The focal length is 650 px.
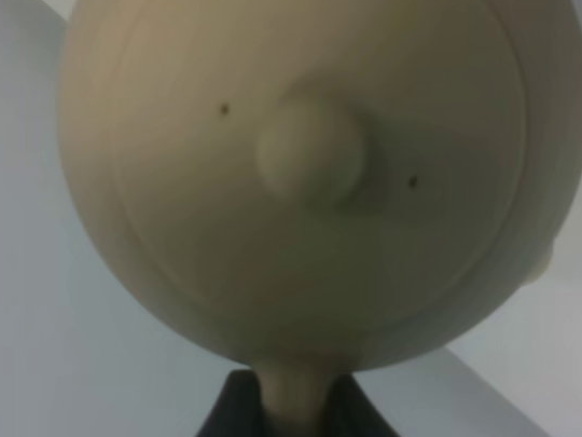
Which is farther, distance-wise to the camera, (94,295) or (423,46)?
(94,295)

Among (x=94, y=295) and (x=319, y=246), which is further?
(x=94, y=295)

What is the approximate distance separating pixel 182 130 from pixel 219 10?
16 millimetres

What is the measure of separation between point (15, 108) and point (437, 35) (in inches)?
12.80

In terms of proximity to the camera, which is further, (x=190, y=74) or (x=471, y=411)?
(x=471, y=411)

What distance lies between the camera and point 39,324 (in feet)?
1.13

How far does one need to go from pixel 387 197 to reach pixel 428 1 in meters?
0.03

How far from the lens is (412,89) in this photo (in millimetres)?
84

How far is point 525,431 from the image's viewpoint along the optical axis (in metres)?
0.40

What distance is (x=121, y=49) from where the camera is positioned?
0.285 feet

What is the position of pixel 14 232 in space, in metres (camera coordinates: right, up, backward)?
(-0.146, -0.007, -0.347)

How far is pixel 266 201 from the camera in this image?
0.286ft

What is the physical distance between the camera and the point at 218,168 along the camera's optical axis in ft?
0.28

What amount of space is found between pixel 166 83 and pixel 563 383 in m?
0.32

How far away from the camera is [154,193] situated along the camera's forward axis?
89 millimetres

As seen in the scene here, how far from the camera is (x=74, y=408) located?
1.128ft

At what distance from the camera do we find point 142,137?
8.7 cm

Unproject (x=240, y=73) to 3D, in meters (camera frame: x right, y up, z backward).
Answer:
(-0.006, 0.018, -0.083)

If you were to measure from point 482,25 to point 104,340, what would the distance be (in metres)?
0.31

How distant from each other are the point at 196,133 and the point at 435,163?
3.2cm

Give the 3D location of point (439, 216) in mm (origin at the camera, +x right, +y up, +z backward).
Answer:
(20, 0, -91)
